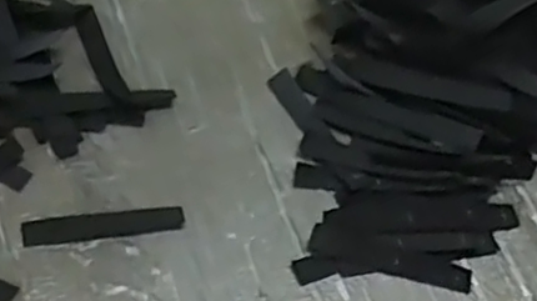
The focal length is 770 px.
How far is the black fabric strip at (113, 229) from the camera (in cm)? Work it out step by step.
Edges: (22, 234), (184, 215)
Physical span ~ 9.3 cm
Apparent span = sqrt((184 - 22)**2 + (234 - 215)**2) = 163 px
Distance = focal length * physical span / apparent span = 770 * 9.3 / 163 = 43.9 cm
